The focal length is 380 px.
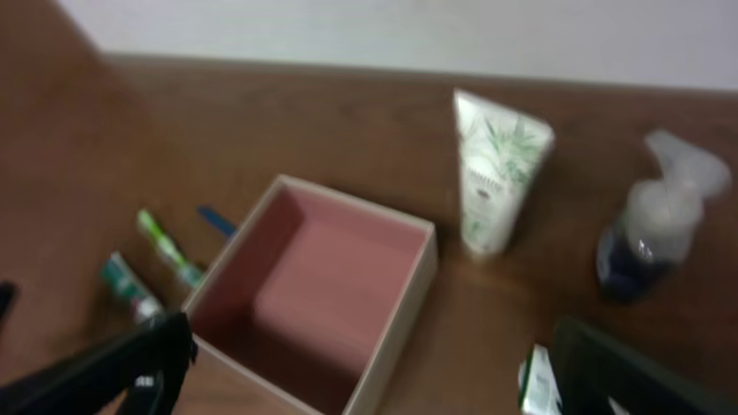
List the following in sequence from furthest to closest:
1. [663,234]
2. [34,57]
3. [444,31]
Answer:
[34,57] > [444,31] > [663,234]

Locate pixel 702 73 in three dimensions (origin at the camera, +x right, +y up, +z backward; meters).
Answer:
(0.423, 0.166, -0.465)

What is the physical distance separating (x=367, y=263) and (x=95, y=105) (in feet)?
2.314

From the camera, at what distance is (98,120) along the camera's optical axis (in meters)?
0.737

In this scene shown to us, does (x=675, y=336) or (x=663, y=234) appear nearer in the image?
(x=663, y=234)

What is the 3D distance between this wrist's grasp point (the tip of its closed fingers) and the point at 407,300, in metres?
0.251

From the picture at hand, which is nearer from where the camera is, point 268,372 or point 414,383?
point 414,383

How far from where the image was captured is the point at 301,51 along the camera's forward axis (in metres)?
0.676

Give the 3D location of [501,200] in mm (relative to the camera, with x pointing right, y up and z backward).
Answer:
(115, 5, -316)

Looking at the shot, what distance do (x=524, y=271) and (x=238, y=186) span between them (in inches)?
16.09

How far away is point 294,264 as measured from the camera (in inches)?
18.45

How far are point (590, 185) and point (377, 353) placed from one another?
33.3 centimetres

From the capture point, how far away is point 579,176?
0.457 m

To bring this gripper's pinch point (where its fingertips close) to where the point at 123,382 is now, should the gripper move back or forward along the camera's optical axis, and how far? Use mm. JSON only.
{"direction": "back", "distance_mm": 21}

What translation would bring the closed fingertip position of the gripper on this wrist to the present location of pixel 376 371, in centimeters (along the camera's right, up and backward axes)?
(0.9, -10.6, -22.1)

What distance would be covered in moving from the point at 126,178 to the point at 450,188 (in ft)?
1.739

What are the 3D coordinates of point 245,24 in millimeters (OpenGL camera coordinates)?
(-217, 326, -669)

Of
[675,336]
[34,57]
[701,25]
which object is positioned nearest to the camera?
[675,336]

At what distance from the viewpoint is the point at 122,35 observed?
0.828 m

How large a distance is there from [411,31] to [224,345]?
1.633ft

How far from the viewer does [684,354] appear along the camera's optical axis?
33.6 cm

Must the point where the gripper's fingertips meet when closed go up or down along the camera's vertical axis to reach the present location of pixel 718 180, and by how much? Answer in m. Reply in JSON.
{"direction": "up", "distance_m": 0.052}

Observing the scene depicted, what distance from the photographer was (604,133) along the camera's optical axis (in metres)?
0.484

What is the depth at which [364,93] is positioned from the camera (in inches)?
24.40

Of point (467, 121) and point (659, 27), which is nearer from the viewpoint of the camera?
point (467, 121)

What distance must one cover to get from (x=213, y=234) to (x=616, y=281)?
0.479 metres

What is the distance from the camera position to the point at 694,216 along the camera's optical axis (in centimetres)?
27.4
